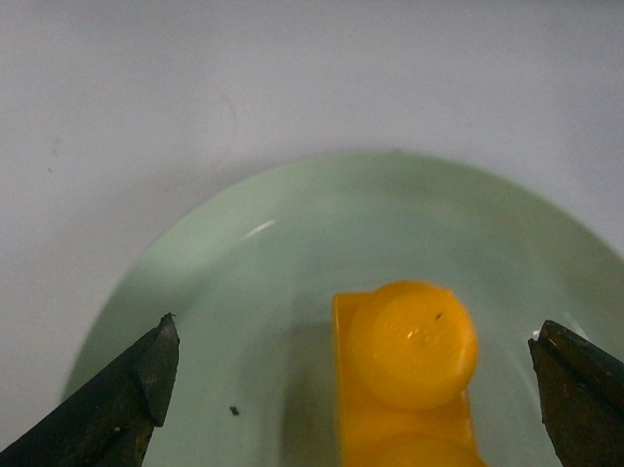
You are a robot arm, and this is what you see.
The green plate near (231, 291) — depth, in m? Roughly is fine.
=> The green plate near (231, 291) appears at a camera distance of 0.14 m.
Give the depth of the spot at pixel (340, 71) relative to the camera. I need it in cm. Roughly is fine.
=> In camera coordinates, the spot at pixel (340, 71) has a depth of 19 cm.
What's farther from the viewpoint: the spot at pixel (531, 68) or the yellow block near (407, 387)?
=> In this photo, of the spot at pixel (531, 68) and the yellow block near (407, 387), the more distant one is the spot at pixel (531, 68).
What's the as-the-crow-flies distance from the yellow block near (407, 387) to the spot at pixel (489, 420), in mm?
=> Measured point to point, the yellow block near (407, 387) and the spot at pixel (489, 420) are 59 mm apart.
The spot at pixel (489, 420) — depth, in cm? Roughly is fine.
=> The spot at pixel (489, 420) has a depth from the camera of 13 cm.
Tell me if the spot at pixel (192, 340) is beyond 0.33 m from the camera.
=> no
